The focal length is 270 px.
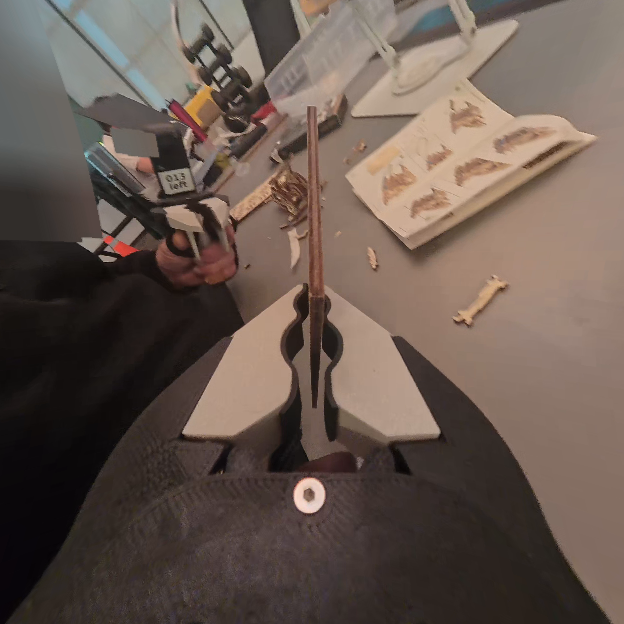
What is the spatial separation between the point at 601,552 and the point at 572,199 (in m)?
0.222

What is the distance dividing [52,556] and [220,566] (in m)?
0.239

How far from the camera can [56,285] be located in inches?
10.03

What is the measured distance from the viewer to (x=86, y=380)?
0.711ft

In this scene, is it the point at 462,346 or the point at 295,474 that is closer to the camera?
the point at 295,474

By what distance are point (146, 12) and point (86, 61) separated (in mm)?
1031

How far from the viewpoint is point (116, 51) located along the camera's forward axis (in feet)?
11.927

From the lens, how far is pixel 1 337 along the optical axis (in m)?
0.189

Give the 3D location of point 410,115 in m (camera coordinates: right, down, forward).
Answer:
(0.148, -0.296, 0.401)

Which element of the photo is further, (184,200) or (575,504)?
(184,200)

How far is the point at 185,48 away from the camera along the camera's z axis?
1090 mm

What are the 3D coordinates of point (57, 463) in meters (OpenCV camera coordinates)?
(-0.175, 0.104, 0.183)

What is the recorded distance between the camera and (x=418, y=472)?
5.7 cm

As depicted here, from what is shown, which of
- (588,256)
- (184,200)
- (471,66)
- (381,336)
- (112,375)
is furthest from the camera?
(471,66)

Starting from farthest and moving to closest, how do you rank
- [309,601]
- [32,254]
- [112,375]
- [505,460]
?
[32,254]
[112,375]
[505,460]
[309,601]

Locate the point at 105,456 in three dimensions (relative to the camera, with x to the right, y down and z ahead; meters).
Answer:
(-0.160, 0.112, 0.208)

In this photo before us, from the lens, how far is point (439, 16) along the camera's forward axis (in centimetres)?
52.5

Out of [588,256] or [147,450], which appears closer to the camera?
[147,450]

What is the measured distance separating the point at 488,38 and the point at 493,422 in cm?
52.0

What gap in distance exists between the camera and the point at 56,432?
7.38 inches

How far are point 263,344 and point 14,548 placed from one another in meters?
0.218

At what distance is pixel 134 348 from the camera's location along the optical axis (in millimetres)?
256

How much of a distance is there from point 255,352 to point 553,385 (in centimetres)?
17.7
